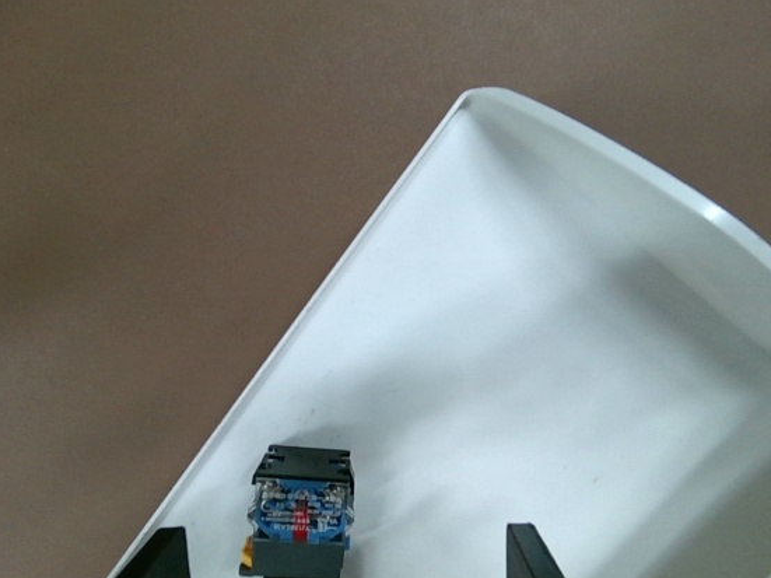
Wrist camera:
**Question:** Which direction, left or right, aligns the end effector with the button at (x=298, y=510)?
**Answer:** left

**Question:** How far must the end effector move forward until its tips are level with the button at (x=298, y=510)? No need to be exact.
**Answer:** around 0.03 metres

